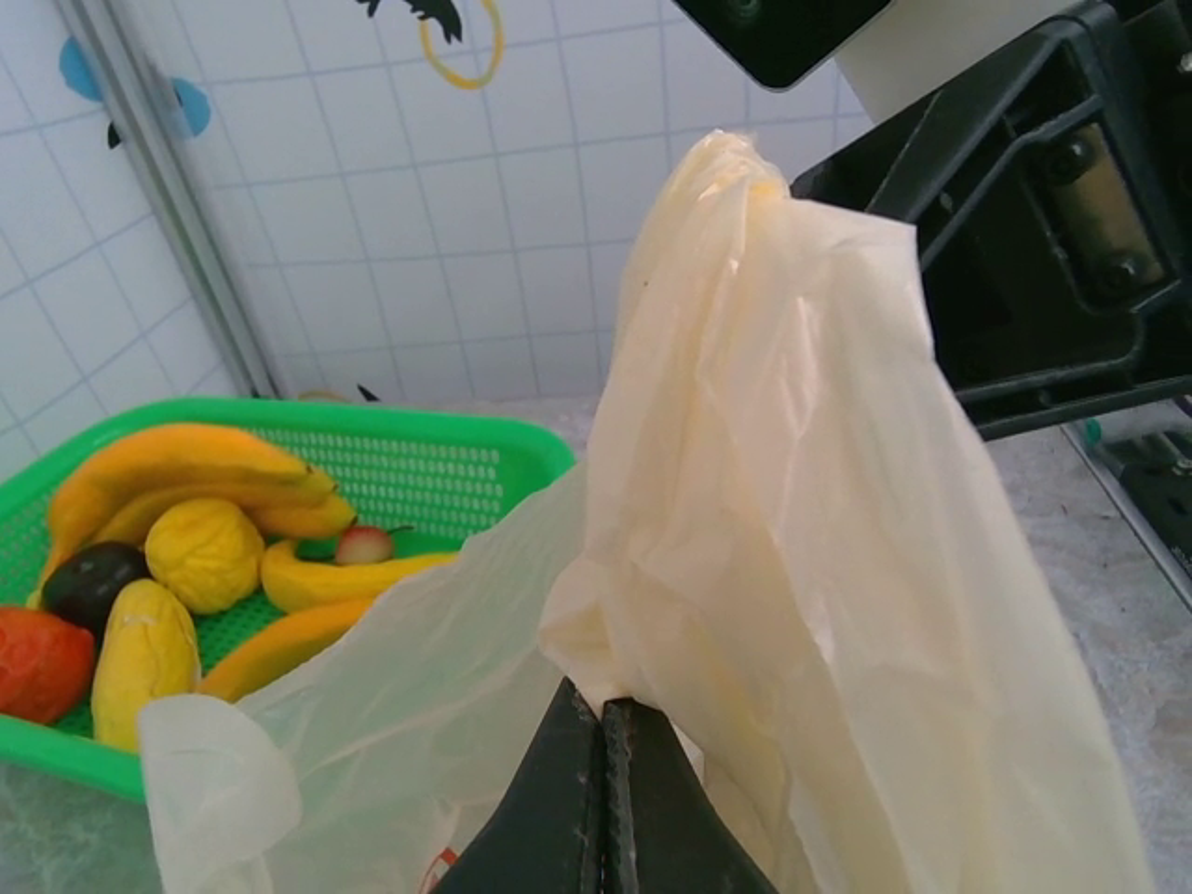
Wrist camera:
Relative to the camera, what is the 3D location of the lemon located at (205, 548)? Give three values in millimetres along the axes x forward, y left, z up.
[454, 243, -61]
